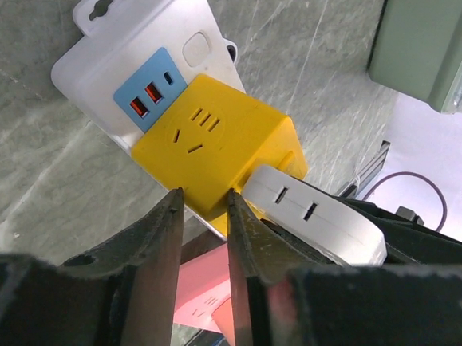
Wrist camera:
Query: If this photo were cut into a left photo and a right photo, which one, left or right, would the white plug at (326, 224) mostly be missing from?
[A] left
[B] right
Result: A
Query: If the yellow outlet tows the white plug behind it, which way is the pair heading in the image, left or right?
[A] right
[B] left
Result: B
